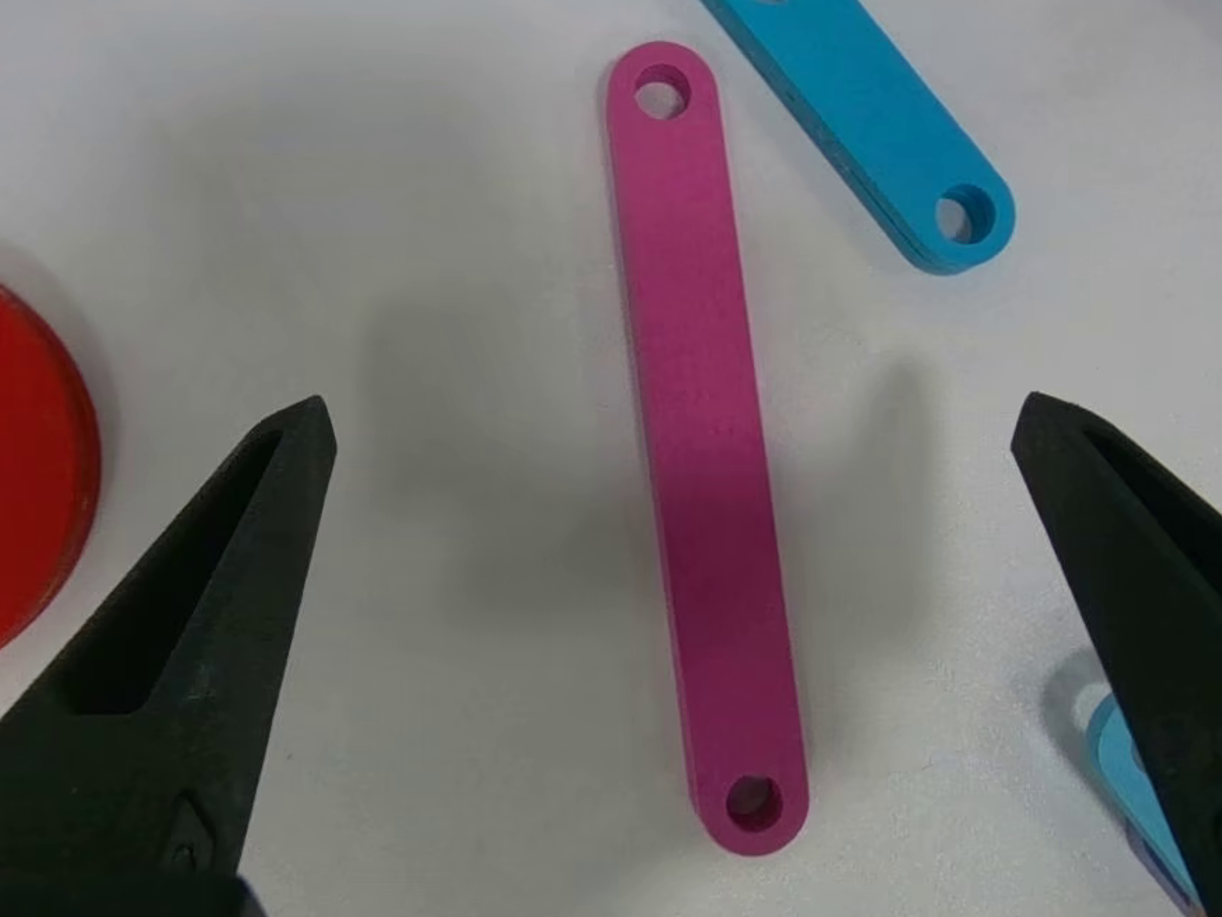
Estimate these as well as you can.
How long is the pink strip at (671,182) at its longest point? 127 millimeters
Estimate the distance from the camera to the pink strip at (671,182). 143 millimeters
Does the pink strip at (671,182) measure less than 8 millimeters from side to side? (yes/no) No
